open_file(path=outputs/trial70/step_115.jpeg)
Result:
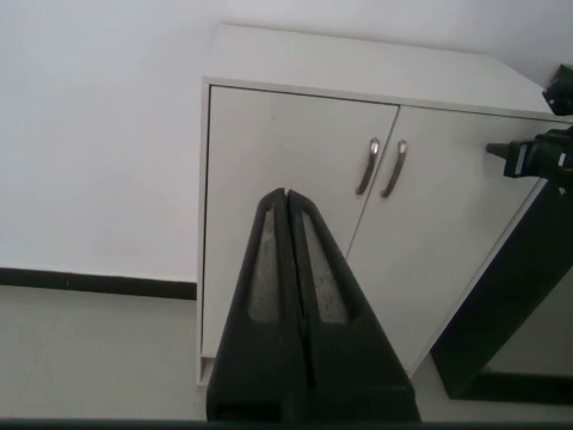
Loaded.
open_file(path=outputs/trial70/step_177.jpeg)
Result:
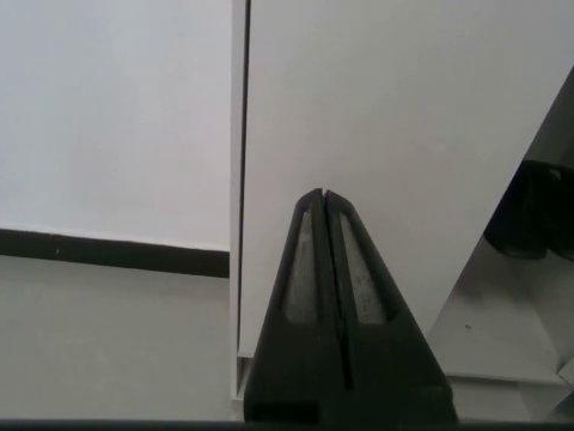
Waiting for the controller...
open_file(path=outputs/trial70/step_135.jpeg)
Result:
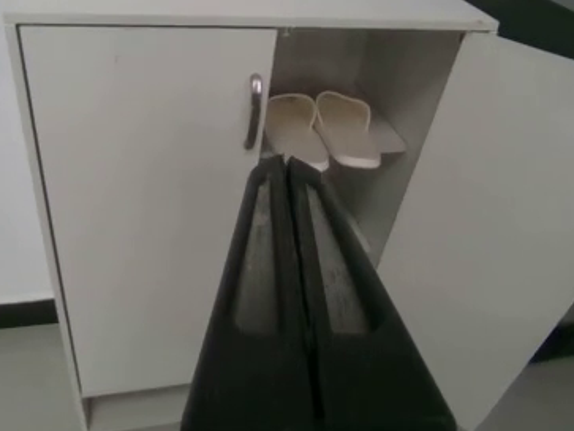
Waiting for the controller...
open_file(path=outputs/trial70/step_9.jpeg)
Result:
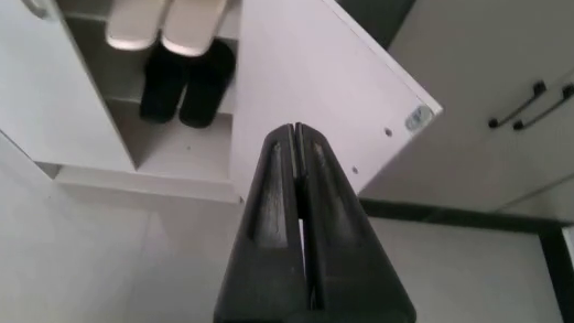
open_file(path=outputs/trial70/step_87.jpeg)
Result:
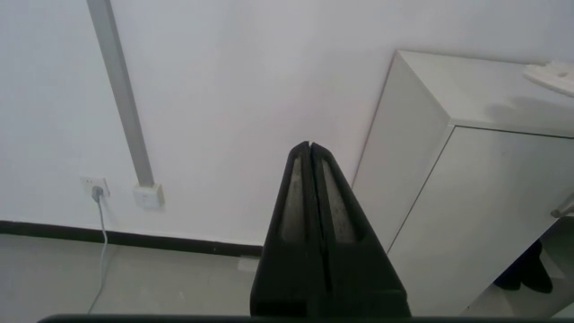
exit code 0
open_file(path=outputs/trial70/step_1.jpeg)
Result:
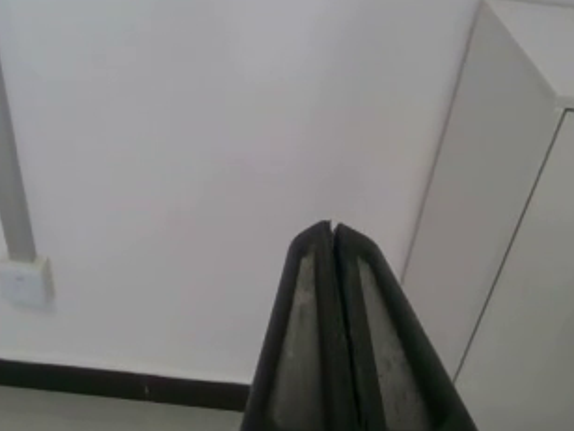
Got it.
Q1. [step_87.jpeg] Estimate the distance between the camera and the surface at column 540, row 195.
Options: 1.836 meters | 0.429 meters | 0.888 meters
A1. 0.429 meters

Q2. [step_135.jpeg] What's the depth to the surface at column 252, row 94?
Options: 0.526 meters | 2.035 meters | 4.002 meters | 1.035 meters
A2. 0.526 meters

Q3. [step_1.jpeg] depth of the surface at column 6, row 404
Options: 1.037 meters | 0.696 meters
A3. 1.037 meters

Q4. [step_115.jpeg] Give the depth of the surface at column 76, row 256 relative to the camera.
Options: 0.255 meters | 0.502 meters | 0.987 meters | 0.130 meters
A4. 0.987 meters

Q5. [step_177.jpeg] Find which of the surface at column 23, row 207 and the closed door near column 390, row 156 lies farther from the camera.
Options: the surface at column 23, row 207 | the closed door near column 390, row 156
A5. the surface at column 23, row 207

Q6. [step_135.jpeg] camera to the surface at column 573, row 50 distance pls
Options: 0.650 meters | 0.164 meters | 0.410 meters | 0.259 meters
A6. 0.650 meters

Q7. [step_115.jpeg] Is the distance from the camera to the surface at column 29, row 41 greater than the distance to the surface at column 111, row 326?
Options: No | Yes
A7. No

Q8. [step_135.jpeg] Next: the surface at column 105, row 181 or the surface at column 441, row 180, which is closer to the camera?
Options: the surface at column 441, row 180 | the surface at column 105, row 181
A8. the surface at column 105, row 181

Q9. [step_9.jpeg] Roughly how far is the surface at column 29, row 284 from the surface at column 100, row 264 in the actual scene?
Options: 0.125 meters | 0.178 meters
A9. 0.178 meters

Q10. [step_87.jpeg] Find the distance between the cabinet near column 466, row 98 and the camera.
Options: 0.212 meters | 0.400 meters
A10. 0.400 meters

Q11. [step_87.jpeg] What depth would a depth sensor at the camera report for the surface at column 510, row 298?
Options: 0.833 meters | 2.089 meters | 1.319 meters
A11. 0.833 meters

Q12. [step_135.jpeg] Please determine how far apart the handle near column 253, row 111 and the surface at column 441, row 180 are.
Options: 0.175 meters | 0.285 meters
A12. 0.285 meters

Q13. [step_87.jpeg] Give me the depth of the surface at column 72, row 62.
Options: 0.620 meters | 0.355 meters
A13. 0.620 meters

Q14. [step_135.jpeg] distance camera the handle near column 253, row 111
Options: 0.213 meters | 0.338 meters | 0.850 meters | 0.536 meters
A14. 0.536 meters

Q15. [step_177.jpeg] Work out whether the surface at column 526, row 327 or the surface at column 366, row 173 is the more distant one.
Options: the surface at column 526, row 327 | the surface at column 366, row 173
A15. the surface at column 526, row 327

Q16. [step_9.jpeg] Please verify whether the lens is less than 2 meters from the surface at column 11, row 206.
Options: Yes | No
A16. Yes

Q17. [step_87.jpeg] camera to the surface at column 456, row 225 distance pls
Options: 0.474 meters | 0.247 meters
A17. 0.474 meters

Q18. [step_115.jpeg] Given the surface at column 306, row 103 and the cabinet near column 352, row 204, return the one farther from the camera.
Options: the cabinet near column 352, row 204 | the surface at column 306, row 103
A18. the cabinet near column 352, row 204

